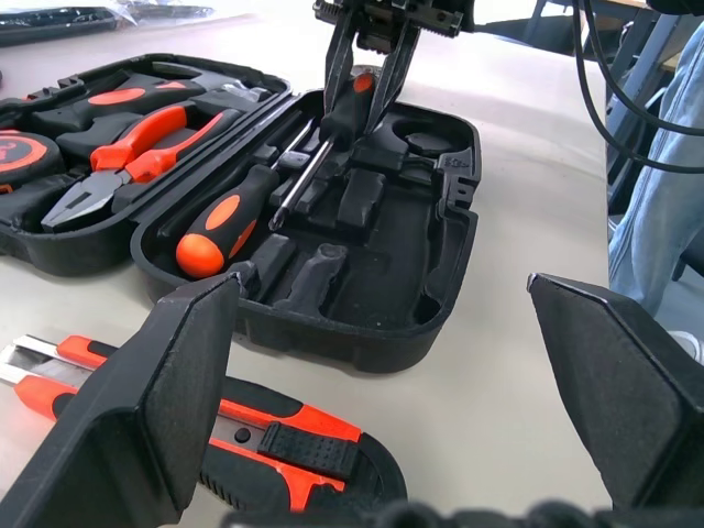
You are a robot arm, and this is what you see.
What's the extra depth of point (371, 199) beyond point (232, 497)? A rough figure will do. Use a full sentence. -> Point (371, 199) is more remote from the camera than point (232, 497) by 11 cm.
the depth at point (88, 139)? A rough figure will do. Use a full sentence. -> The camera sees point (88, 139) at a depth of 25 cm.
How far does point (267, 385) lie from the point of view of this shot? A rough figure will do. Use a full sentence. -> The camera is separated from point (267, 385) by 17 cm.
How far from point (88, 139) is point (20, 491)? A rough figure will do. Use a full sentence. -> Point (20, 491) and point (88, 139) sit about 25 cm from each other.
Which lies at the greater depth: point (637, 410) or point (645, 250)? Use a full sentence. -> Given point (637, 410) and point (645, 250), the farther one from the lens is point (645, 250).
